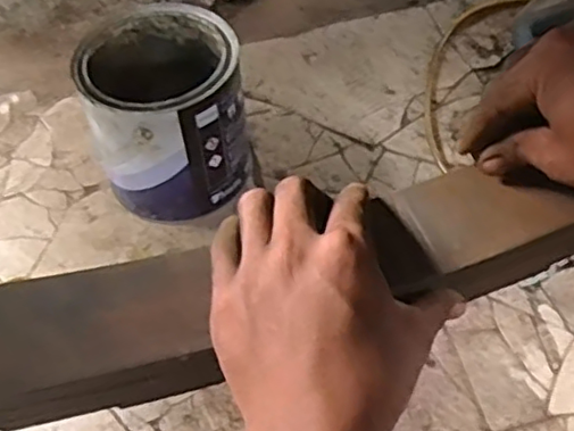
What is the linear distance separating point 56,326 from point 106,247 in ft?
1.153

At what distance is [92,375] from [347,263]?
0.412 ft

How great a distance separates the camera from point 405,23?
84.6 centimetres

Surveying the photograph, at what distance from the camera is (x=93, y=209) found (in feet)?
2.309

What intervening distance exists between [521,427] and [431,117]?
33.6 centimetres

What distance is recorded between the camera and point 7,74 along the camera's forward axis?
2.682 ft

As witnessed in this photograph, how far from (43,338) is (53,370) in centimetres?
1.6

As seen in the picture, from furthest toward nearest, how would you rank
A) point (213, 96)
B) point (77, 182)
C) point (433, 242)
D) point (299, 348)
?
point (77, 182) > point (213, 96) > point (433, 242) > point (299, 348)

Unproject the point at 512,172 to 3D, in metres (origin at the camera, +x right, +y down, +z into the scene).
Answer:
(0.126, -0.024, 0.398)

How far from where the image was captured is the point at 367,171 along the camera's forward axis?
0.728 m

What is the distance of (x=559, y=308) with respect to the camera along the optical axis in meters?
0.636

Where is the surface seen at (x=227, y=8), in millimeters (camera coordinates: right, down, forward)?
(-73, -256, 882)

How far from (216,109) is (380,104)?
0.759 ft

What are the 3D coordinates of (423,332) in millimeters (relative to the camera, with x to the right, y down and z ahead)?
(65, 56, 342)

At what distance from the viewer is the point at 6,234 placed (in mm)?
688

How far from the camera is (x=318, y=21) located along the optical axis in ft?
2.844

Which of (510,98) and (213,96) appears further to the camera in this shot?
(213,96)

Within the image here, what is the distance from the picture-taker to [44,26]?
33.98 inches

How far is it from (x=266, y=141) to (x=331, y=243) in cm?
44.3

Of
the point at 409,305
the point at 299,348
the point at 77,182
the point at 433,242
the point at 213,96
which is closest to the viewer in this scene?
the point at 299,348

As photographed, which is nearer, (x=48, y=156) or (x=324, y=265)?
(x=324, y=265)

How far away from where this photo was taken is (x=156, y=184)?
661mm
